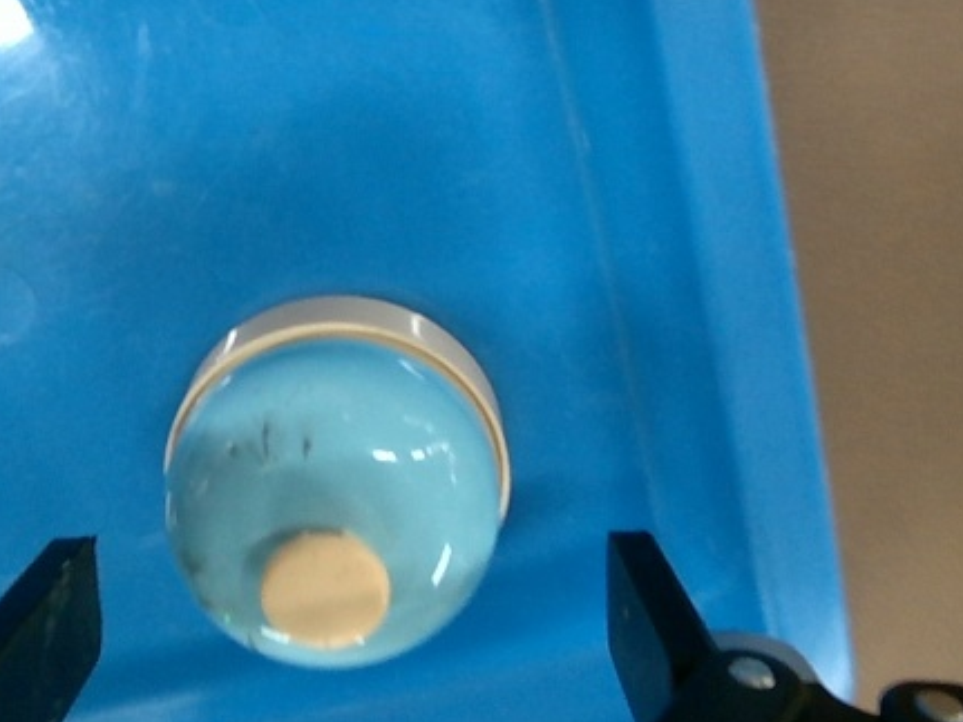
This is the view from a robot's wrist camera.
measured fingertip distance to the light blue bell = 32 mm
